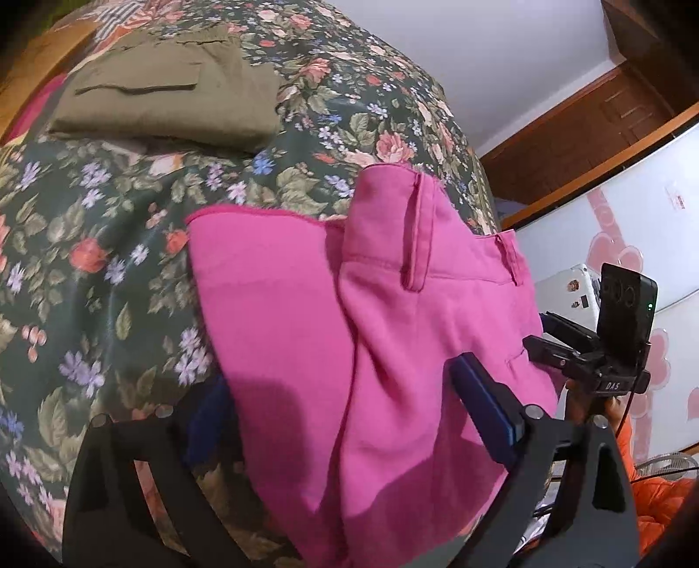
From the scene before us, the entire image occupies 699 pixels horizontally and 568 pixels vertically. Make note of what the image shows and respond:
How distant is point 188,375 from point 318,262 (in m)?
0.084

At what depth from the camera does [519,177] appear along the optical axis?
175.1cm

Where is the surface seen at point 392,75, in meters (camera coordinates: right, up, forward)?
(0.068, 0.333, 0.336)

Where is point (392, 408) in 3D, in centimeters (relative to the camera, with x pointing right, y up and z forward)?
(1.6, -4.7, 9.1)

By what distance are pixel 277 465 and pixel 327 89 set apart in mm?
345

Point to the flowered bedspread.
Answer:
(109,244)

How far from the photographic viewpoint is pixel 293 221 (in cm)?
11.8

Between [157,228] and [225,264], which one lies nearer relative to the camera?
[225,264]

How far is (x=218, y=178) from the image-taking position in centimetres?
16.5

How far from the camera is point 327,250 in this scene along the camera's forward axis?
0.390ft

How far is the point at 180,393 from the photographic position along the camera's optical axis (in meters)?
0.103

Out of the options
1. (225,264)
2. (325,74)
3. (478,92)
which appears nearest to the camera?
(225,264)

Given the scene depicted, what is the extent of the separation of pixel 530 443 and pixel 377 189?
0.339ft

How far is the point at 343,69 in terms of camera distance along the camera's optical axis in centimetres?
26.3

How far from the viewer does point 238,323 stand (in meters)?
0.094

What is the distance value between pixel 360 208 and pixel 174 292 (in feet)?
0.333

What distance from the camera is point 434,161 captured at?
0.345 m

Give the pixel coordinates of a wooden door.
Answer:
[589, 131]

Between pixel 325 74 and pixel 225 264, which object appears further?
pixel 325 74
